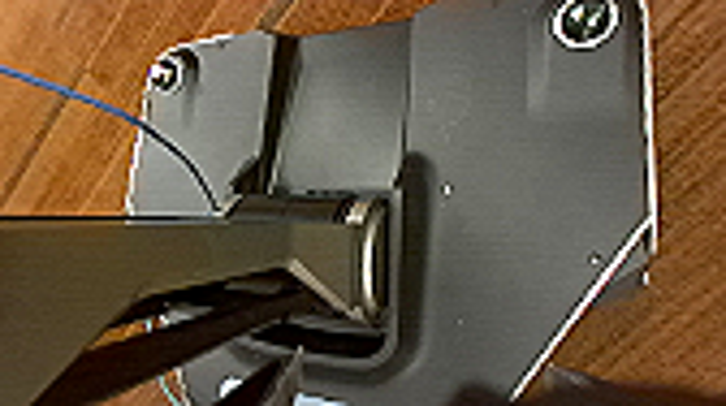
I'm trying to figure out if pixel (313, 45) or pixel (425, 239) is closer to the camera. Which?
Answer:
Pixel (425, 239) sits closer.
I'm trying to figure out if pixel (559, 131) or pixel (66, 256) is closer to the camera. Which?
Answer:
Pixel (66, 256) sits closer.
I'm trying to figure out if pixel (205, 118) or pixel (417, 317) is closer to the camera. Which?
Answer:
Pixel (417, 317) sits closer.
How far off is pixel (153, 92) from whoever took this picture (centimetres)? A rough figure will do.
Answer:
I'd estimate 58 cm.
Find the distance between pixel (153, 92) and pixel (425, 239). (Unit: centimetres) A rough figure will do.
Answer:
I'd say 46 cm.
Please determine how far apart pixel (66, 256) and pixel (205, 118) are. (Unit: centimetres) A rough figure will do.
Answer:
It's about 44 cm.
